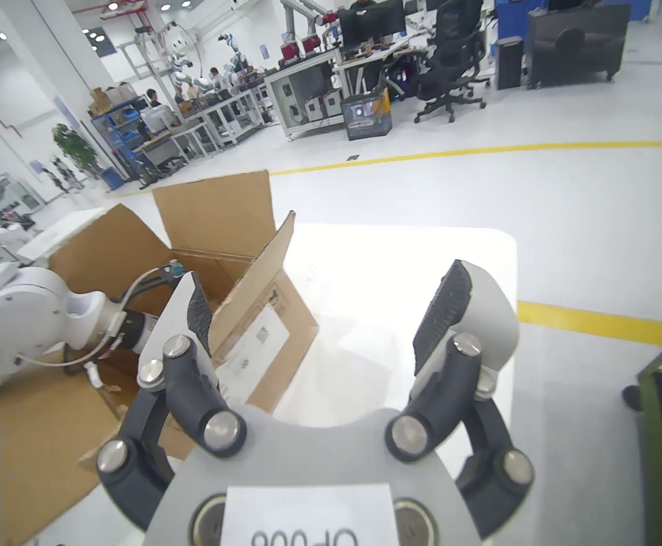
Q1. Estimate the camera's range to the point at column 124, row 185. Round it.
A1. Approximately 5.22 meters

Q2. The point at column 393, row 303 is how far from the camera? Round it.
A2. Approximately 0.44 meters

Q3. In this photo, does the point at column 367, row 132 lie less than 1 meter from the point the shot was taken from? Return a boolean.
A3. False

